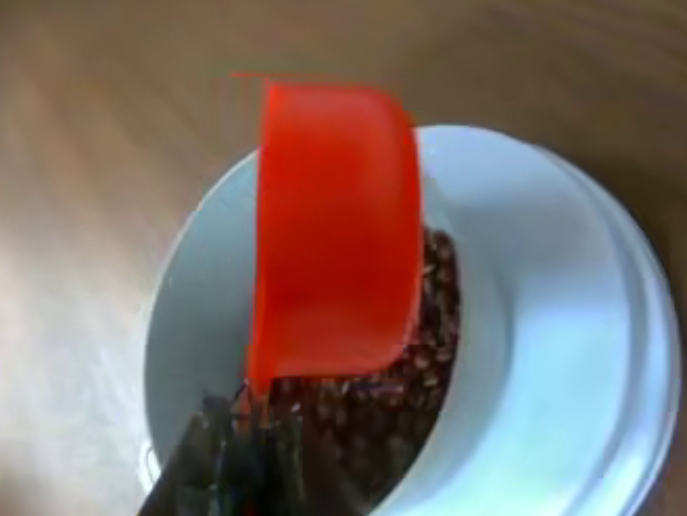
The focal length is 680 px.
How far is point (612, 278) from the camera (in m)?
0.181
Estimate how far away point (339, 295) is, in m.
0.097
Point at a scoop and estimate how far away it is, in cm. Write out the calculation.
Pixel: (337, 189)
Opposite edges: (257, 237), (419, 245)
Span in pixels = sqrt((419 - 257)^2 + (245 - 237)^2) = 162 px
Real span: about 2.4 cm
Depth = focal length * real span / span in pixels = 680 * 2.4 / 162 = 10.1 cm
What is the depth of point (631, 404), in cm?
17.3
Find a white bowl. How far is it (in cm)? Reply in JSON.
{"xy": [527, 481], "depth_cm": 17.8}
